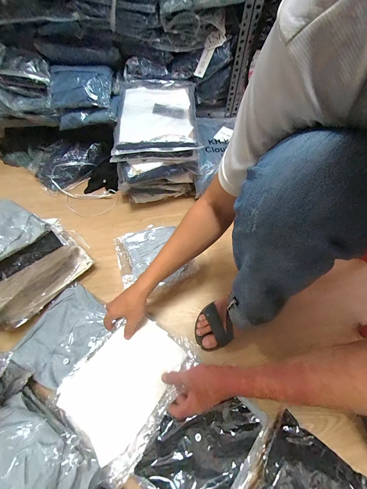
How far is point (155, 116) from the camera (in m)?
0.659
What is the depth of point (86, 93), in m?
0.697
